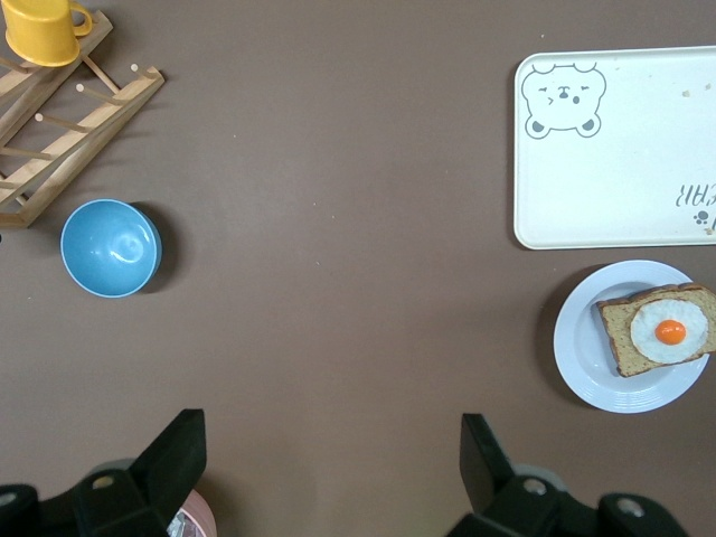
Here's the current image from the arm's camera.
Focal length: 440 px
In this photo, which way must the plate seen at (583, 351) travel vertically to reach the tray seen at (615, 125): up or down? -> Up.
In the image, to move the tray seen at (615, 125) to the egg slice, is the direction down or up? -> Down.
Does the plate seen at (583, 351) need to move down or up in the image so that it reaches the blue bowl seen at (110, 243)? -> Up.
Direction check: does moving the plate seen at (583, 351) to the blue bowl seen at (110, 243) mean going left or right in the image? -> Left.
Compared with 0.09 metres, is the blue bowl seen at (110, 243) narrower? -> No.
